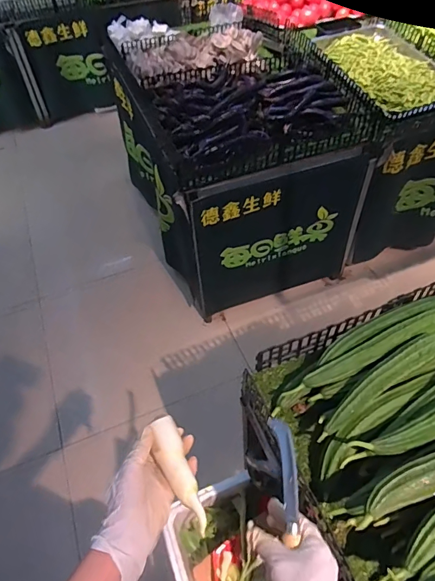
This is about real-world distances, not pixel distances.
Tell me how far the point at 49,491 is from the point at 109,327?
2.280 feet

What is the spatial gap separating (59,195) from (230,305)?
5.309 feet

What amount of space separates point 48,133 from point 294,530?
2647 millimetres

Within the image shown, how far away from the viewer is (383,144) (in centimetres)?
132.4

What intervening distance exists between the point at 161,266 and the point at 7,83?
1.527m

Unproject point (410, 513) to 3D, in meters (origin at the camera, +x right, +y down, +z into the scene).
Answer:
(0.301, 0.347, 0.629)

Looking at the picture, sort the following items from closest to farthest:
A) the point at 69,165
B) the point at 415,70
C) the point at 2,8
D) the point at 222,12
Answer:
the point at 415,70, the point at 222,12, the point at 2,8, the point at 69,165

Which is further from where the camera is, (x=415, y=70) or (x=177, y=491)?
(x=415, y=70)

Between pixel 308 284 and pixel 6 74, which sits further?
pixel 6 74

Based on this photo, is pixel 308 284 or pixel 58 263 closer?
pixel 308 284

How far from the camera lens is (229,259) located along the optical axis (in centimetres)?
154.8

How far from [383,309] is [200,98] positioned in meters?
0.868

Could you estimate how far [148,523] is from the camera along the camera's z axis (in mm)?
424

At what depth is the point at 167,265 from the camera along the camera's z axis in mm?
1907

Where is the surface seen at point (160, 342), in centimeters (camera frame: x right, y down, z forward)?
(-24.7, 22.6, 174.0)

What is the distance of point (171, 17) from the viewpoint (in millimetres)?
2192

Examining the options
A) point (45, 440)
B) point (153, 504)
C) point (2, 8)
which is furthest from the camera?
point (2, 8)

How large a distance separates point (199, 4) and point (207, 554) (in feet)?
8.198

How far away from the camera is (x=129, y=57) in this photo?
1566mm

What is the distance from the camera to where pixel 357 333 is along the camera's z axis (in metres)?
0.787

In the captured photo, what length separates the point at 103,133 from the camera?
2644 millimetres

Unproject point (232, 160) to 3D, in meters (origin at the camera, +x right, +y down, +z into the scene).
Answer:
(0.047, -0.392, 1.218)

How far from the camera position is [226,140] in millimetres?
1211
